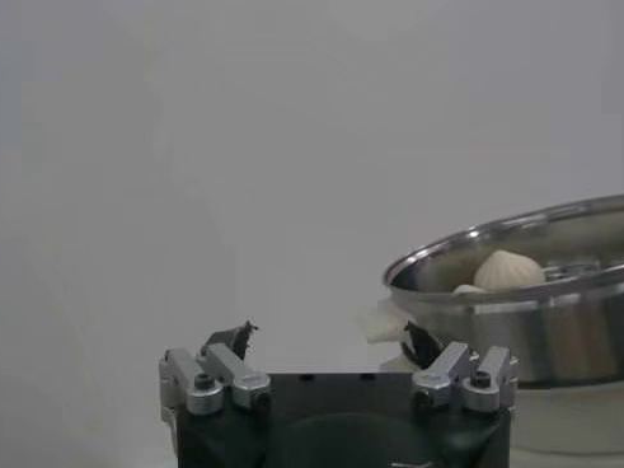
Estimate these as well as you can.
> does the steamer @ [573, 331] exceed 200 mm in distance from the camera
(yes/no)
Yes
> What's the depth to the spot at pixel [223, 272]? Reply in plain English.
The distance from the camera to the spot at pixel [223, 272] is 665 mm.
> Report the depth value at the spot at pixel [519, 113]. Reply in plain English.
The camera's distance to the spot at pixel [519, 113] comes out to 719 mm.
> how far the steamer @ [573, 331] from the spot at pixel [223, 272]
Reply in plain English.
Straight-line distance, the steamer @ [573, 331] to the spot at pixel [223, 272]: 499 mm.
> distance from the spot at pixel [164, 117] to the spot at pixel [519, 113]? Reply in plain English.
The spot at pixel [519, 113] lies at a distance from the spot at pixel [164, 117] of about 588 mm.
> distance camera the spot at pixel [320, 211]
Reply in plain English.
Measured from the camera, the spot at pixel [320, 211] is 685 mm away.
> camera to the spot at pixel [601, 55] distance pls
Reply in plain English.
Along the camera's viewing axis, the spot at pixel [601, 55] is 732 mm out.
